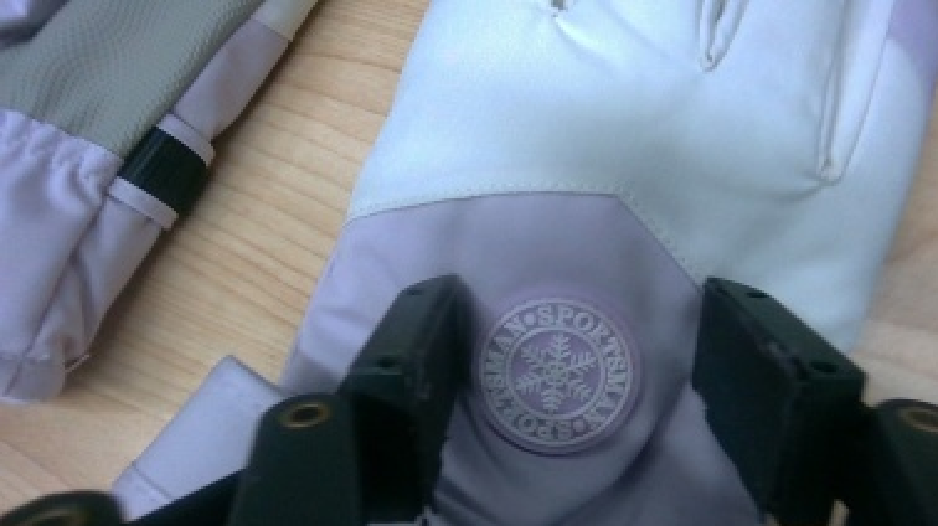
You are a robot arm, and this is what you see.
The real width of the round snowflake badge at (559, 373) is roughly 2.7 cm.
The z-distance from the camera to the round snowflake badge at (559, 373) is 9.3 cm.
